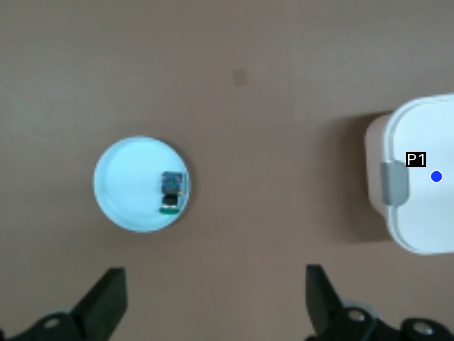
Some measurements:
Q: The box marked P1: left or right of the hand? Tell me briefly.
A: I'm going with right.
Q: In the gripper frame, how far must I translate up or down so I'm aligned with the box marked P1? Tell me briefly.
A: A correction of 0.6 centimeters up.
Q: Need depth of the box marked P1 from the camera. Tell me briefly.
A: The depth is 44.4 centimeters.
